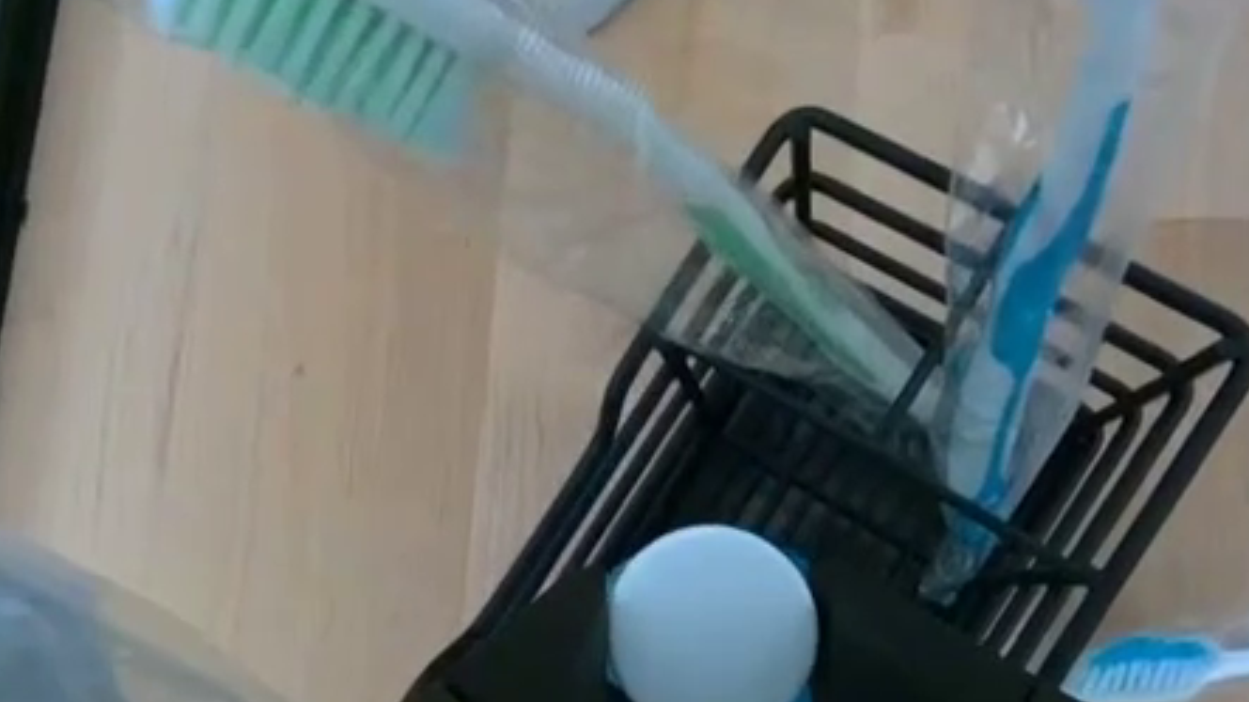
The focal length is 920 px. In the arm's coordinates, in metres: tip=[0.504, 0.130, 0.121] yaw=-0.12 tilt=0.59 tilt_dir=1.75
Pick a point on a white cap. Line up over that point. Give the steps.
White cap: at (711, 621)
Where the gripper would land: (701, 597)
Offset right in the image: about 0.003 m
Offset up in the image: about -0.004 m
Image right, in the arm's axes = (cos(yaw), sin(yaw)) = (cos(-0.12), sin(-0.12)) = (0.993, -0.120)
Image up, in the arm's axes = (-sin(yaw), cos(yaw)) = (0.120, 0.993)
Move = offset right * image right + offset up * image up = 0.003 * (0.993, -0.120) + (-0.004) * (0.120, 0.993) = (0.002, -0.004) m
Goal = tip + move = (0.504, 0.130) + (0.002, -0.004) = (0.506, 0.126) m
Distance to move = sqrt(0.002^2 + (-0.004)^2) = 0.004 m
Already lined up (within 0.02 m)? 0.004 < 0.02, so yes
